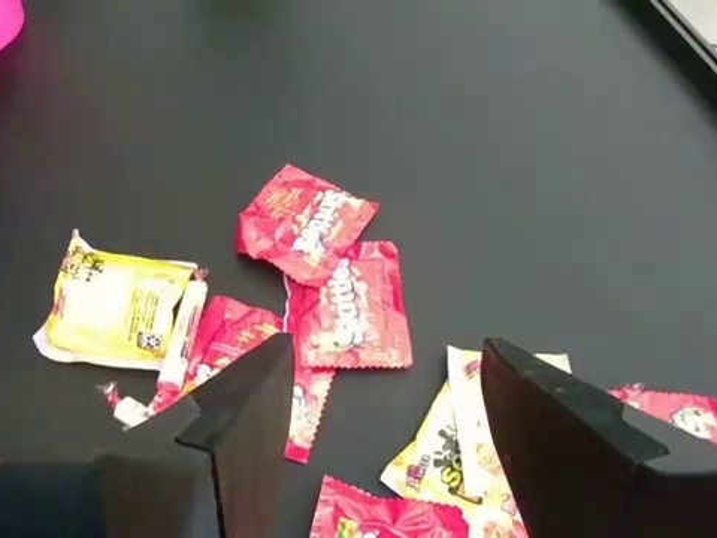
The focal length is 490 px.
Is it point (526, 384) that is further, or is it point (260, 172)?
point (260, 172)

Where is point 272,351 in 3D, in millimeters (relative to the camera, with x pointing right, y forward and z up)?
(-17, 95, -16)

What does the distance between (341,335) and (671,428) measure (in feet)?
0.692

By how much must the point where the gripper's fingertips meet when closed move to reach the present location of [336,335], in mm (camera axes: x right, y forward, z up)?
(-21, 160, -18)

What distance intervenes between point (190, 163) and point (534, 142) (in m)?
0.253

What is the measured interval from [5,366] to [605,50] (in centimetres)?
51.4

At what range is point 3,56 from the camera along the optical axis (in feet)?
1.192

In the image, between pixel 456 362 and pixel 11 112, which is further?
pixel 11 112

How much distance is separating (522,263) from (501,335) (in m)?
0.055

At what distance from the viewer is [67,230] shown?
295 mm

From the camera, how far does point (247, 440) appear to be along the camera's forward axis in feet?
0.232

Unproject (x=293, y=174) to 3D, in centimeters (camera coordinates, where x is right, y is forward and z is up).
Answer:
(-4.5, 33.2, 6.5)

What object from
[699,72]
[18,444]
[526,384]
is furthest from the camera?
[699,72]

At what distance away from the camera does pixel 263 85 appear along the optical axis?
37.4cm

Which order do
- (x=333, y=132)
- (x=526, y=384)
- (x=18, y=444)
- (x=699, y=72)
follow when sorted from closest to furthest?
(x=526, y=384), (x=18, y=444), (x=333, y=132), (x=699, y=72)

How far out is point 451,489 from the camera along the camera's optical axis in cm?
23.7

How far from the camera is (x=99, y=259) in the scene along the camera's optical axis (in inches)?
10.81

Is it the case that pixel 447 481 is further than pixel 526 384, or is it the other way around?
pixel 447 481

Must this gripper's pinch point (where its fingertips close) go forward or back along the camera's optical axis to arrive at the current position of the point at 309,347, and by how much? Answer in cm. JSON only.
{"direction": "forward", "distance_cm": 15.6}

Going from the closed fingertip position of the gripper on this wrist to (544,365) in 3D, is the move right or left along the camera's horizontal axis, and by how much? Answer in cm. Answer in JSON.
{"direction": "right", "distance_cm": 2.5}

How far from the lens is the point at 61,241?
0.291m

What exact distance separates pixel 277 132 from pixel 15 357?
0.707ft

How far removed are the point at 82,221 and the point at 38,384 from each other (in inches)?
4.06

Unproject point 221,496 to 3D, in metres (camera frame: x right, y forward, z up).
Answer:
(-0.018, 0.062, -0.029)

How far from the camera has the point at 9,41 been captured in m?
0.370

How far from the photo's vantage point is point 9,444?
0.233 m

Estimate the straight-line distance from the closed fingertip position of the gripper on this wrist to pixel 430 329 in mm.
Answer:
181
